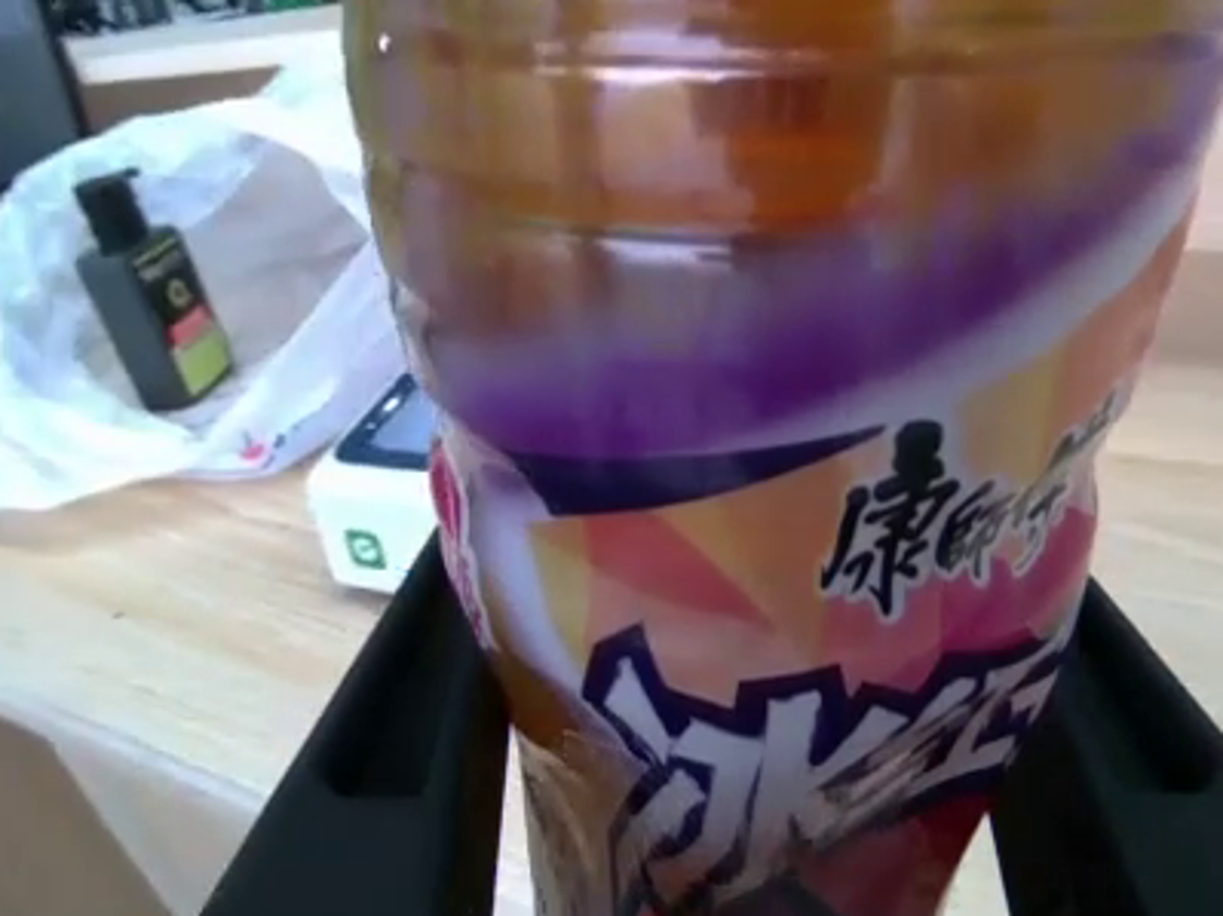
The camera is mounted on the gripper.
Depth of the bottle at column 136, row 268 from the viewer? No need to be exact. Its depth is about 56 cm.
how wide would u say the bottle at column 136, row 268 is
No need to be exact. I'd say 6 cm.
